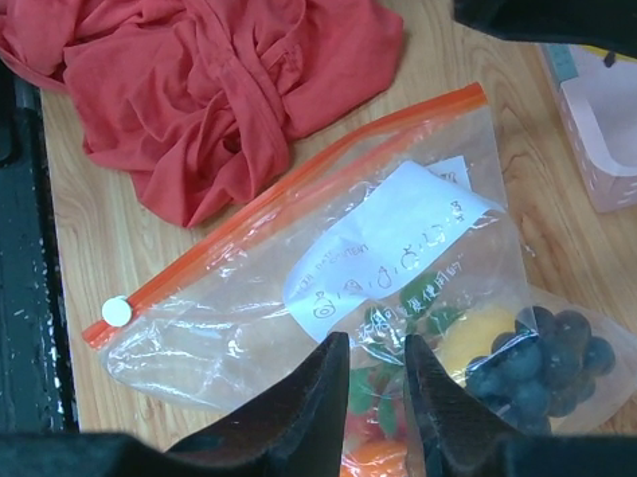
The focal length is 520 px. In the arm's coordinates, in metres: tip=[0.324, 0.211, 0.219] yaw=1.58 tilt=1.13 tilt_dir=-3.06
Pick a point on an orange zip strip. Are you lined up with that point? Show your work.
Orange zip strip: pixel (430, 114)
Going straight down, the gripper lands at: (436, 388)
Gap right in the image ≈ 0.009 m
Gap up in the image ≈ 0.134 m
Image right, in the arm's axes = (cos(yaw), sin(yaw)) = (cos(1.58), sin(1.58)) = (-0.009, 1.000)
Image up, in the arm's axes = (-sin(yaw), cos(yaw)) = (-1.000, -0.009)
Move = gap right × image right + gap up × image up = 0.009 × (-0.009, 1.000) + 0.134 × (-1.000, -0.009) = (-0.134, 0.008) m
New position = tip + move = (0.324, 0.211) + (-0.134, 0.008) = (0.190, 0.219) m
Distance to move = √((-0.134)² + 0.008²) = 0.134 m
Lined up (within 0.02 m)? 0.134 ≥ 0.02, so no
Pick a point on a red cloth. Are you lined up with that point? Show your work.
Red cloth: pixel (194, 66)
Going straight down, the gripper lands at: (436, 388)
Gap right in the image ≈ -0.172 m
Gap up in the image ≈ 0.235 m
Image right, in the arm's axes = (cos(yaw), sin(yaw)) = (cos(1.58), sin(1.58)) = (-0.009, 1.000)
Image up, in the arm's axes = (-sin(yaw), cos(yaw)) = (-1.000, -0.009)
Move = gap right × image right + gap up × image up = -0.172 × (-0.009, 1.000) + 0.235 × (-1.000, -0.009) = (-0.233, -0.174) m
New position = tip + move = (0.324, 0.211) + (-0.233, -0.174) = (0.091, 0.037) m
Distance to move = √((-0.233)² + (-0.174)²) = 0.291 m
Lined up (within 0.02 m)? 0.291 ≥ 0.02, so no
